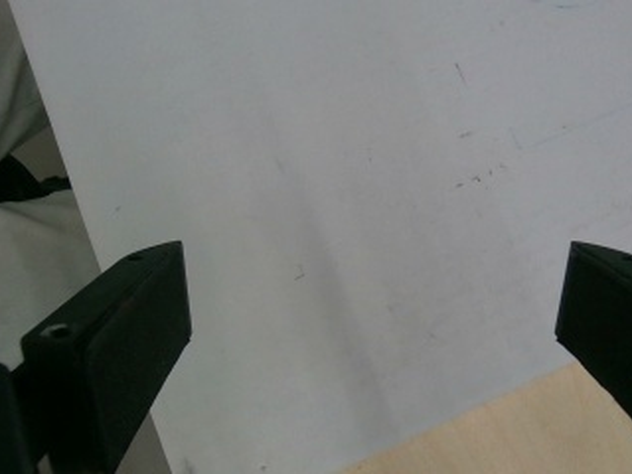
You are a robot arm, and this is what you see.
Need to know the nearer one: the spot at (107, 392) or the spot at (447, 257).
The spot at (107, 392).
Need to know the nearer one: the spot at (119, 384) or the spot at (157, 30).
The spot at (119, 384).
distance camera the spot at (307, 168)
24.9 cm.
For this image, determine the depth of the spot at (386, 392).
23.0 cm.
Give the depth of the spot at (279, 107) relative to the camera.
25.4 cm.
Measure the straight-line distance from the spot at (119, 384) to the spot at (107, 392).
0.3 cm.
